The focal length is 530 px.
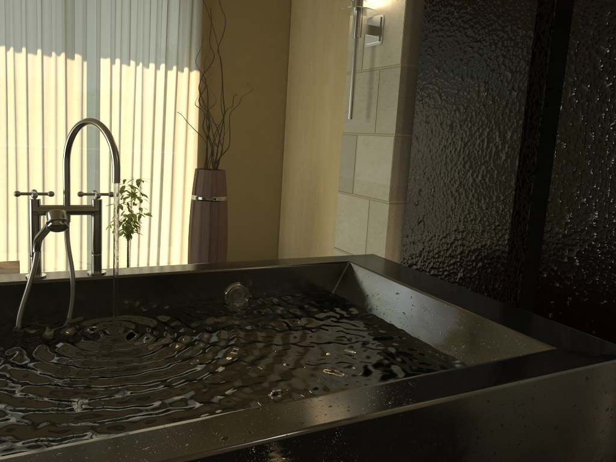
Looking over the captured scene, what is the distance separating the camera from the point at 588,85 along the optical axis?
1615 millimetres

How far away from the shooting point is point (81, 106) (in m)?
3.46

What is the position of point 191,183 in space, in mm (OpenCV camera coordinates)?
(-846, -289, 3877)

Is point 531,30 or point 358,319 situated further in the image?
point 531,30

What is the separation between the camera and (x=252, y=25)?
3935mm

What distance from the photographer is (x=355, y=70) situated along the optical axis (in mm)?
2520

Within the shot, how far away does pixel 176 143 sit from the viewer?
3.77m

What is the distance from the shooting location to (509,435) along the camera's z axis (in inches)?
41.1

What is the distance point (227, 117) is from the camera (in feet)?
13.0

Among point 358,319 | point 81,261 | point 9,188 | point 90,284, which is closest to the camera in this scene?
point 90,284

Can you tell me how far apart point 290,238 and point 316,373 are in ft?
9.42

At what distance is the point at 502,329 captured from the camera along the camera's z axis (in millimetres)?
1351

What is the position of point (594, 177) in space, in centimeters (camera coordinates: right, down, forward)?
(86, -14, 160)

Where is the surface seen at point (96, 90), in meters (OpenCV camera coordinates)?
(-1.38, -0.86, 3.47)

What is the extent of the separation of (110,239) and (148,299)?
7.18 feet

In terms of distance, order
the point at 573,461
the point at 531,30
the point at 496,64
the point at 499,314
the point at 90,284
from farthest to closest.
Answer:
1. the point at 496,64
2. the point at 531,30
3. the point at 90,284
4. the point at 499,314
5. the point at 573,461

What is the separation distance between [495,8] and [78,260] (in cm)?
298

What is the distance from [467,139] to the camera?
2.05 metres

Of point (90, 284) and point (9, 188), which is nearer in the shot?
point (90, 284)

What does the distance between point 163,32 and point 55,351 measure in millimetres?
2840

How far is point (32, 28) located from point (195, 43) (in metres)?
1.02

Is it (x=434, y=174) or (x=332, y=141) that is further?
(x=332, y=141)

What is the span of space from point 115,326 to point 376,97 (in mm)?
1648
